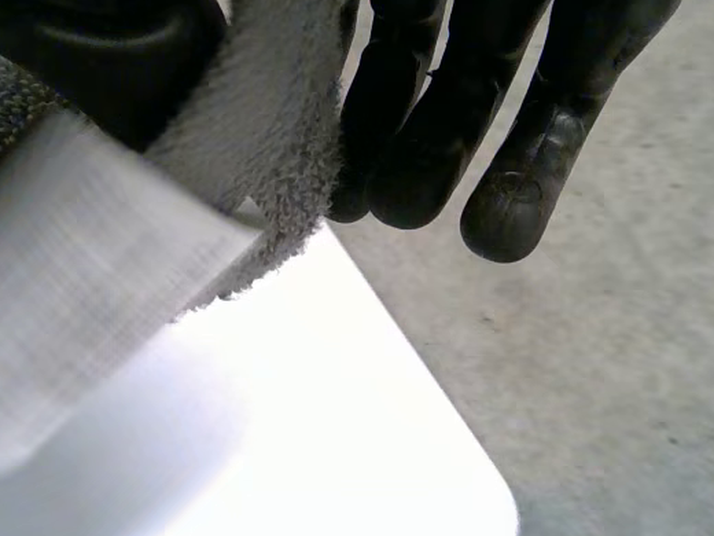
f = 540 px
1. As seen in the photo, which lies farther from the camera: the surface at (x=446, y=275) or the surface at (x=51, y=484)? Reply in plain English.
I'd go with the surface at (x=446, y=275).
2. Now determine: the surface at (x=339, y=243) or the grey floor at (x=657, y=393), which is farther from the camera? Reply in plain English.
I think the surface at (x=339, y=243).
3. How far is the surface at (x=494, y=400) beyond the surface at (x=334, y=492) as seen from the camera? Reply in plain English.
It's 24.7 centimetres deeper.
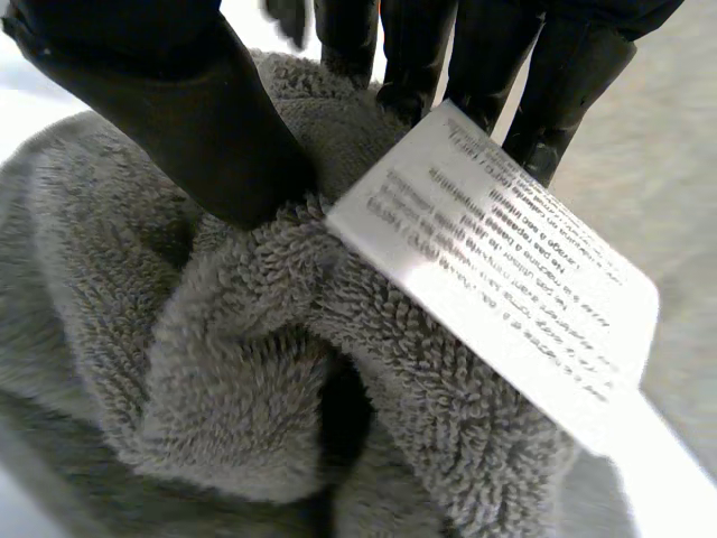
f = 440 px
4. As seen in the photo, which lies farther from the camera: the surface at (x=711, y=305) or the surface at (x=682, y=495)? Reply in plain English.
I'd go with the surface at (x=711, y=305).
